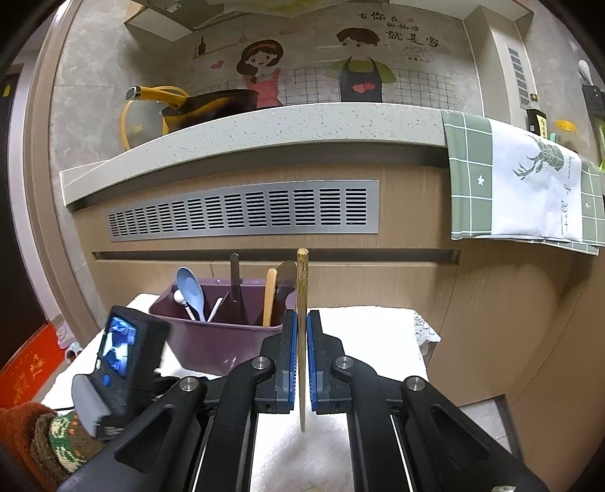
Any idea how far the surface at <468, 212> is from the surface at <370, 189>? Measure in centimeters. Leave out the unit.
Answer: 14.5
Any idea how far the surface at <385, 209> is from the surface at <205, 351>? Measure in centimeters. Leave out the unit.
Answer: 31.1
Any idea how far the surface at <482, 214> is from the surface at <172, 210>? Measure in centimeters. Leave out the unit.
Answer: 50.5
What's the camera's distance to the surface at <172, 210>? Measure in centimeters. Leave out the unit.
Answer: 37.3
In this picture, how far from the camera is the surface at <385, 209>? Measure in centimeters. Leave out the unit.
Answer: 31.8
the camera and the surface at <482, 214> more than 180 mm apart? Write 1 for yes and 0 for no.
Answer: 1
